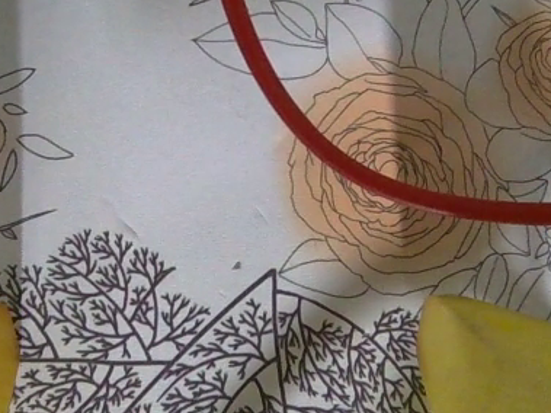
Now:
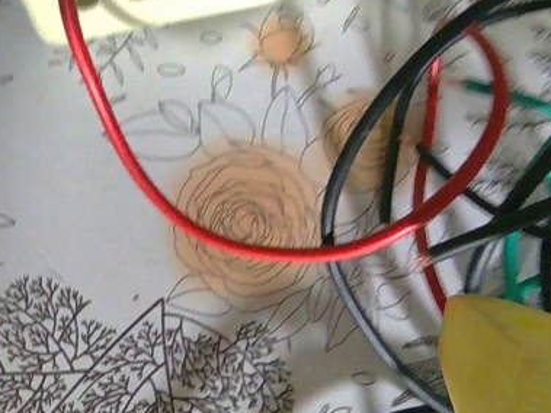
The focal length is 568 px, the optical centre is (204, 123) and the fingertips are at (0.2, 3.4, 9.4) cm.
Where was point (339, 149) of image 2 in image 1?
[521, 76]
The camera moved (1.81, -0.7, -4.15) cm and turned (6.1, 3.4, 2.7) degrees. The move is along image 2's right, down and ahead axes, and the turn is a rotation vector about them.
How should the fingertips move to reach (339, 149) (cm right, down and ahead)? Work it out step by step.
Same point in image 1: (521, 76)
Lens distortion: small
With the camera's turn undone = (521, 76) rotated by (-6.1, -3.4, -2.7) degrees = (476, 123)
Shift in x = 476 - 339 = 137 px
Pixels from centre = 476 - 204 = 272 px
Depth = (focal length · move right - pixels from centre · move ahead) / shift = (568 · 1.81 - 272 · (-4.15)) / 137 = (1028.08 - (-1128.8)) / 137 = 2156.88 / 137 = 15.7 cm
Right of the camera = (x - centre x) · depth / focal length = (339 - 204) · 15.7 / 568 = 3.7 cm
Down from the camera = (y - centre y) · depth / focal length = (149 - 123) · 15.7 / 568 = 0.7 cm
From the fingertips = (right, down, depth) - fingertips = (3.7, 0.7, 15.7) - (0.2, 3.4, 9.4) = (3.5, -2.7, 6.3) cm
Is that point where the fingertips would close? no
